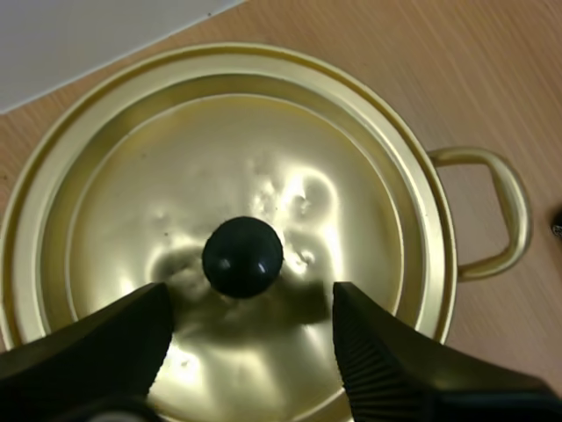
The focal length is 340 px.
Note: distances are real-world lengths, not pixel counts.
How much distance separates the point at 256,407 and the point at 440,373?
92 millimetres

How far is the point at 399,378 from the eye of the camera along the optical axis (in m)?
0.066

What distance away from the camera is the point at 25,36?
0.202 m

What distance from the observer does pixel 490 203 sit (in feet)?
0.730

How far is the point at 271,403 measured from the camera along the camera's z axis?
5.15 inches

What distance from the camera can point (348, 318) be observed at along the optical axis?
0.345 ft

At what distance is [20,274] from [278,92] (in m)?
0.120

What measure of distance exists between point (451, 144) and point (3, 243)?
241 mm

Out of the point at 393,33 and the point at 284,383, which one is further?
the point at 393,33

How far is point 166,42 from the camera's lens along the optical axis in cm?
20.9

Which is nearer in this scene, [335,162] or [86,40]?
[335,162]

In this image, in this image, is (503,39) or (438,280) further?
(503,39)

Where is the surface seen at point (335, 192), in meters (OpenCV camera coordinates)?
(0.020, -0.007, 0.141)

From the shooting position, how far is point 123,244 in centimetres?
13.3

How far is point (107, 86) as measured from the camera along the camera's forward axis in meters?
0.133

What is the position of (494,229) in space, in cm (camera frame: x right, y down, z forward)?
(13.6, 1.3, 22.1)

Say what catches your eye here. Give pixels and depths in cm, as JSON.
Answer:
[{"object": "black knob", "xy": [243, 256], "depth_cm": 11.5}, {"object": "looped side handle", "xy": [491, 221], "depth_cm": 22.2}]
